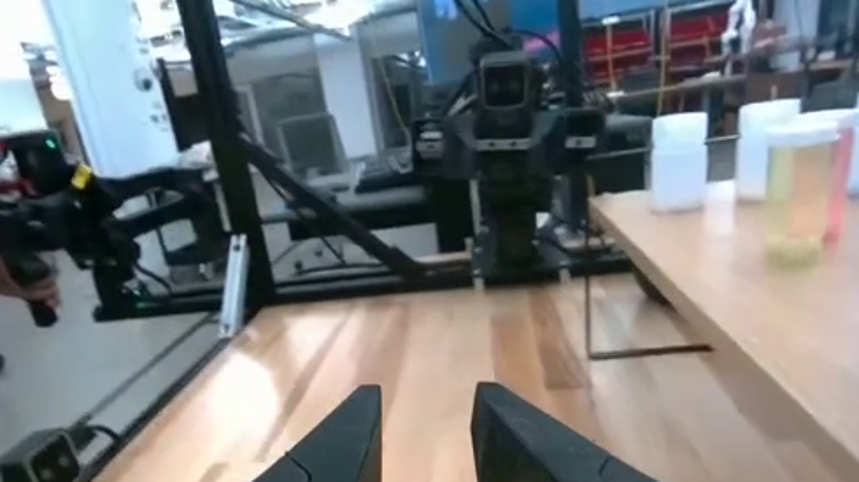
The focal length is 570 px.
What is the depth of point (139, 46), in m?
3.177
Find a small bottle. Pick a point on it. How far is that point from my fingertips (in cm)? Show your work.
Where the fingertips would meet: pixel (428, 409), depth ≈ 10.9 cm
Small bottle: pixel (802, 141), depth ≈ 24.0 cm
Forward = object depth − fingertip depth = 24.0 − 10.9 = 13.1 cm
Right of the fingertips ≈ 17.3 cm
Down from the fingertips ≈ -9.2 cm
Distance = √(forward² + right² + down²) = √(13.1² + 17.3² + (-9.2)²) = 23.6 cm
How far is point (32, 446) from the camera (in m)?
0.417
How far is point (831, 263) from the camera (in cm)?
24.8
